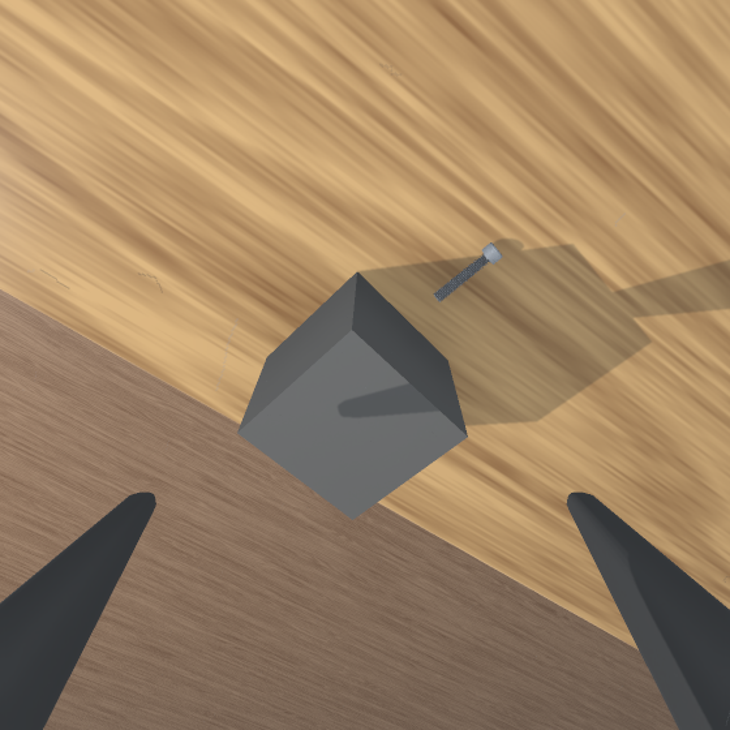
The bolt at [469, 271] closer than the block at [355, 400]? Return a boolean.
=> False
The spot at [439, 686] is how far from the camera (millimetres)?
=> That's 1413mm.
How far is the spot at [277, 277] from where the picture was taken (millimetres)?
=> That's 178mm.
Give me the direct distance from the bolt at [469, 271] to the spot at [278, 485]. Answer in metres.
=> Around 0.978m, point to point.
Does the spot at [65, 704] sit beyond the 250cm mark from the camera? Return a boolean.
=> False
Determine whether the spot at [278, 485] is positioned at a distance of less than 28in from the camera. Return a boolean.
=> False
